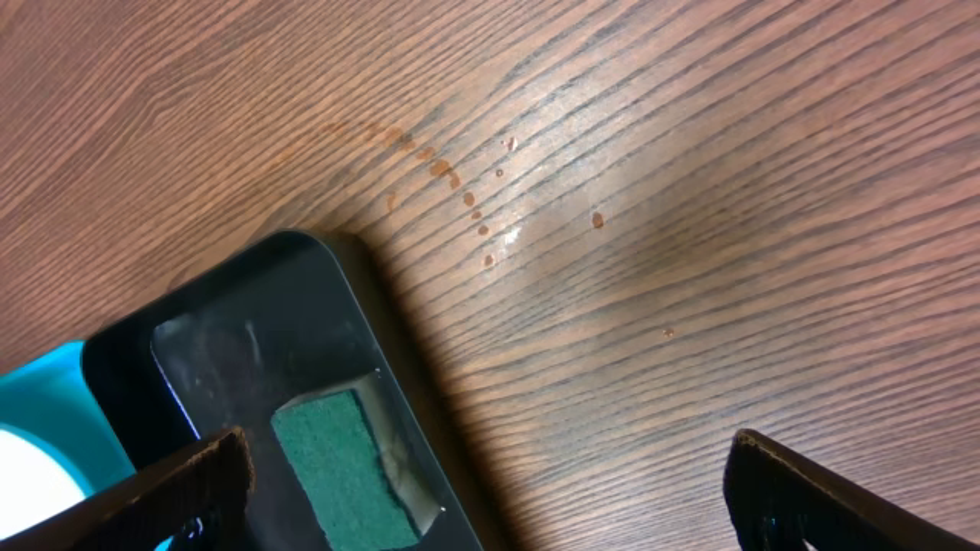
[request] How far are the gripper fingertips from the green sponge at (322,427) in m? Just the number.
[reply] 0.190
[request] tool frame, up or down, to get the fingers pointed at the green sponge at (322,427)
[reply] down
